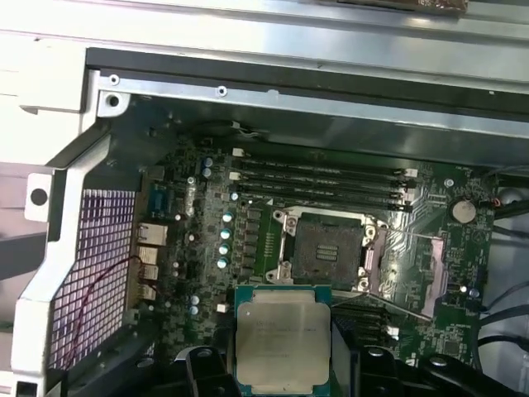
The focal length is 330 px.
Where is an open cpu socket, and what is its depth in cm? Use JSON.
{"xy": [330, 249], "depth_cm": 29.3}
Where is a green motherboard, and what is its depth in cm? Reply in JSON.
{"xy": [207, 249], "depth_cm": 30.1}
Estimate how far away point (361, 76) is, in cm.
14.3
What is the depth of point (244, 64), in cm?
14.5
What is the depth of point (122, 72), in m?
0.149
